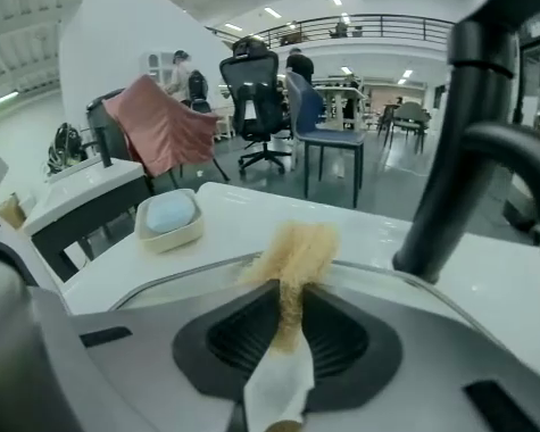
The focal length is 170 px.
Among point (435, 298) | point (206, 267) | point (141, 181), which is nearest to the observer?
point (435, 298)

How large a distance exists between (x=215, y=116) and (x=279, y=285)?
1.429 metres

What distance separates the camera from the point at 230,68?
1.069 m

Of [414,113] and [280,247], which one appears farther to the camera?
[414,113]

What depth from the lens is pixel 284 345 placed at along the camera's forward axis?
11.8 cm

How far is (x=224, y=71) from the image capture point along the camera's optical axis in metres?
1.096

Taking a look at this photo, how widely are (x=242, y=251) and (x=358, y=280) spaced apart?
103 mm

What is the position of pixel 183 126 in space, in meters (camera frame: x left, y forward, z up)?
(0.582, 0.997, 0.572)

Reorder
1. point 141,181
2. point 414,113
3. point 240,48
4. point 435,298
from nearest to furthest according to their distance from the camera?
point 435,298 < point 141,181 < point 240,48 < point 414,113

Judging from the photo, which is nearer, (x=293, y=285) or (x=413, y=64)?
(x=293, y=285)

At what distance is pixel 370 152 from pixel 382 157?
0.707ft

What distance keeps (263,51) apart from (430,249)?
1497 mm

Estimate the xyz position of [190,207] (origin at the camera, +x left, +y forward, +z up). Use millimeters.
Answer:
(93, 194, 9)

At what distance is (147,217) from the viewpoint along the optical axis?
186mm

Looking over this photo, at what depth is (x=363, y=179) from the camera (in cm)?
135.8

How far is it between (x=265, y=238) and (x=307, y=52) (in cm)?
583.7

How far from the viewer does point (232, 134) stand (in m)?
3.660

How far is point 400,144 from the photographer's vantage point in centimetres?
229.0

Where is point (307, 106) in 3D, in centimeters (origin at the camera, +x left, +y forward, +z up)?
(-21.8, 91.0, 67.1)

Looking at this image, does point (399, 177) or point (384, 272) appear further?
point (399, 177)

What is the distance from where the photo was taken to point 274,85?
1116 millimetres

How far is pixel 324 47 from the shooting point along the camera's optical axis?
10.684ft

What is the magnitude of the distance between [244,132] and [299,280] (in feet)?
5.014
